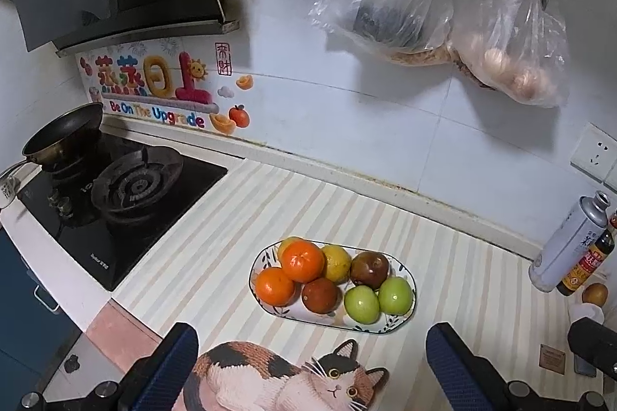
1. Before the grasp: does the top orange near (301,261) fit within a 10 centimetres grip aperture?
yes
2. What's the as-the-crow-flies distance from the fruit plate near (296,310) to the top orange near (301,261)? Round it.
~9 centimetres
